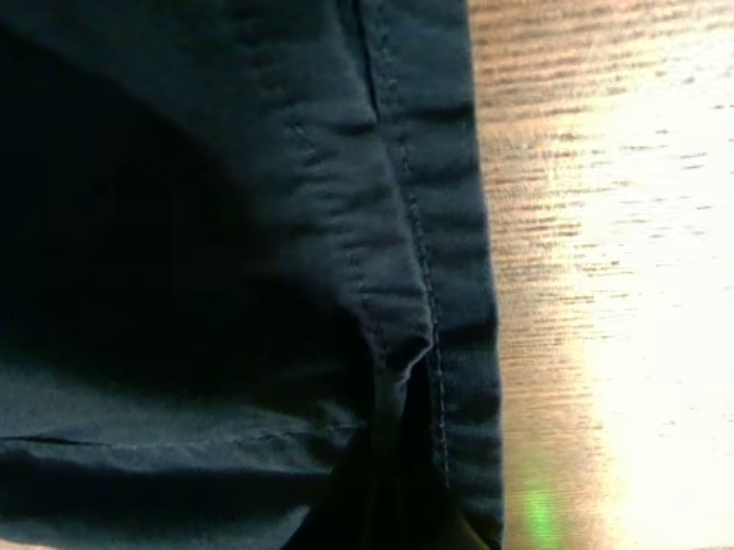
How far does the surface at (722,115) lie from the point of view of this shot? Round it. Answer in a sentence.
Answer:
In camera coordinates, the surface at (722,115) has a depth of 3 in.
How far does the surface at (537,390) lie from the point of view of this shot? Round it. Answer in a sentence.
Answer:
In camera coordinates, the surface at (537,390) has a depth of 5 in.
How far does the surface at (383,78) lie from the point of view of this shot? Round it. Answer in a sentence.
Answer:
In camera coordinates, the surface at (383,78) has a depth of 3 in.
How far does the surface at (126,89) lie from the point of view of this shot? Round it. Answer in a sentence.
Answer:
In camera coordinates, the surface at (126,89) has a depth of 3 in.
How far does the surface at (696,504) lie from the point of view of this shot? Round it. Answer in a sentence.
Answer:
In camera coordinates, the surface at (696,504) has a depth of 6 in.
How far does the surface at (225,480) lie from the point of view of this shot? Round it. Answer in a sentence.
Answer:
In camera coordinates, the surface at (225,480) has a depth of 6 in.
